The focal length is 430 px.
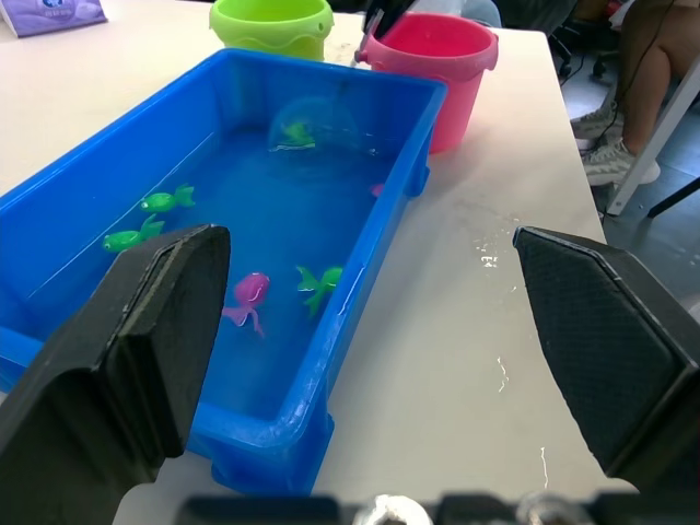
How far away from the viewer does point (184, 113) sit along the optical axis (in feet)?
1.046

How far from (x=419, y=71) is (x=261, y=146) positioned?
14.6cm

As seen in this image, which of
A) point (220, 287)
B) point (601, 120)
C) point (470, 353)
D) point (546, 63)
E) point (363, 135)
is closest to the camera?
point (220, 287)

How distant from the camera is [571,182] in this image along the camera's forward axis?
36.9 cm

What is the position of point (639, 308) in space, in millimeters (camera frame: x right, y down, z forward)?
(43, 7, 62)

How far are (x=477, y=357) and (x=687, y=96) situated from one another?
48.39 inches

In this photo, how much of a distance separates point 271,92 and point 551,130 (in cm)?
27.8

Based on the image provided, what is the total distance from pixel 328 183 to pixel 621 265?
0.286 meters

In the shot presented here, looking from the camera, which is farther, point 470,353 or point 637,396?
point 470,353

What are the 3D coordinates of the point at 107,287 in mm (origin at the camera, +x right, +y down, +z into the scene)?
(-36, 4, 64)

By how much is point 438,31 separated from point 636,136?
112.4 cm

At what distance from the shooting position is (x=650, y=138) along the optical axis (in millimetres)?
1169

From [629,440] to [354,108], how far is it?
1.045ft

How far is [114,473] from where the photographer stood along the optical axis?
0.197ft

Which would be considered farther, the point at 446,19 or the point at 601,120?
the point at 601,120

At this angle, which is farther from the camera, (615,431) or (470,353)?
(470,353)

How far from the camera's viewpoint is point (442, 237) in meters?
0.313

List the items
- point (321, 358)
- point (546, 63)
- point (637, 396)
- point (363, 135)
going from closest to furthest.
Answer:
point (637, 396)
point (321, 358)
point (363, 135)
point (546, 63)

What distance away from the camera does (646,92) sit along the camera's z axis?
3.751ft

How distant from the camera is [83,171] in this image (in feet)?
0.823

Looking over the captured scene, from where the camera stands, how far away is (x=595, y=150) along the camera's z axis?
1.352 m

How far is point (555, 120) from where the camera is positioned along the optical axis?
0.440 m

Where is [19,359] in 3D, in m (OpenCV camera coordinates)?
(-0.122, 0.036, 0.158)
